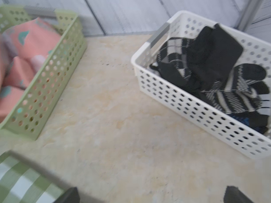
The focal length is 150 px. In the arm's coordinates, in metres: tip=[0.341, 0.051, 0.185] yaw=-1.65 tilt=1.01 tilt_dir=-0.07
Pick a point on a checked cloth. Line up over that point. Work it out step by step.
Checked cloth: pixel (0, 182)
Where the gripper would land: (154, 198)
Error right in the picture ≈ -0.244 m
Error up in the picture ≈ 0.018 m
Picture right, in the arm's axes = (cos(yaw), sin(yaw)) = (cos(-1.65), sin(-1.65)) = (-0.079, -0.997)
Picture up, in the arm's axes = (-sin(yaw), cos(yaw)) = (0.997, -0.079)
Move = error right × picture right + error up × picture up = -0.244 × (-0.079, -0.997) + 0.018 × (0.997, -0.079) = (0.037, 0.242) m
Goal = tip + move = (0.341, 0.051) + (0.037, 0.242) = (0.378, 0.293) m
Length of the move = √(0.037² + 0.242²) = 0.245 m
Lined up already (within 0.02 m)? 0.245 ≥ 0.02, so no
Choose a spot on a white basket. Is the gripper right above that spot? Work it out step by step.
White basket: pixel (196, 110)
Where the gripper would land: (154, 198)
Error right in the picture ≈ 0.076 m
Error up in the picture ≈ 0.127 m
Picture right, in the arm's axes = (cos(yaw), sin(yaw)) = (cos(-1.65), sin(-1.65)) = (-0.079, -0.997)
Picture up, in the arm's axes = (-sin(yaw), cos(yaw)) = (0.997, -0.079)
Move = error right × picture right + error up × picture up = 0.076 × (-0.079, -0.997) + 0.127 × (0.997, -0.079) = (0.121, -0.086) m
Goal = tip + move = (0.341, 0.051) + (0.121, -0.086) = (0.462, -0.035) m
Length of the move = √(0.121² + (-0.086)²) = 0.148 m
Lined up (within 0.02 m)? 0.148 ≥ 0.02, so no
